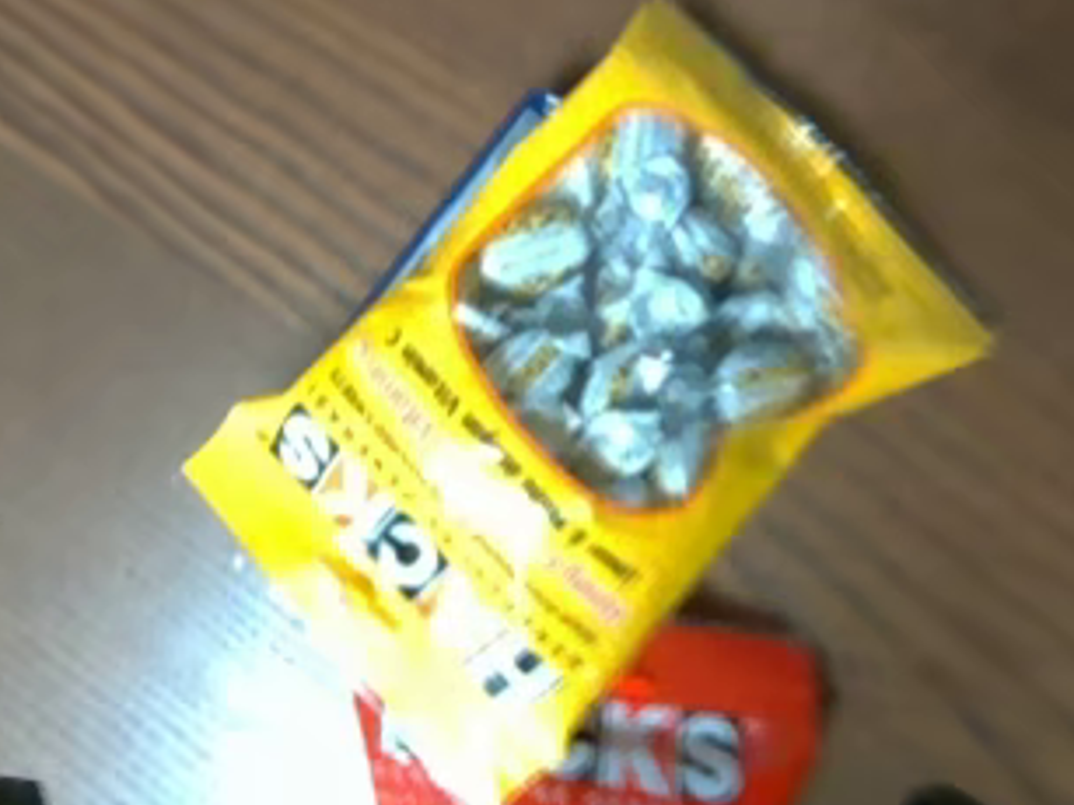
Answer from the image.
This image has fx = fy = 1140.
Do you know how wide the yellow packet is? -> A grasp on the yellow packet requires a jaw opening of about 93 mm.
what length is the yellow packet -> A ruler laid along the yellow packet would read about 168 mm.
